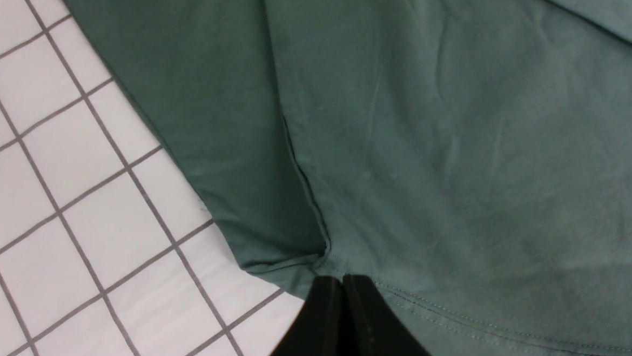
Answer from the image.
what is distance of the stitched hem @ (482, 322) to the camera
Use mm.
Looks like 220 mm.
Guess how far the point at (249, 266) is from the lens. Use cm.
Roughly 23.2 cm.
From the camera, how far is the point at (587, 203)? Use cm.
It's 22.9 cm away.
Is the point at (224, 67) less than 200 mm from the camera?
nope
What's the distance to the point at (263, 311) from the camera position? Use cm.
Close to 23.2 cm.
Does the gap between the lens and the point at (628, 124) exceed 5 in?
yep
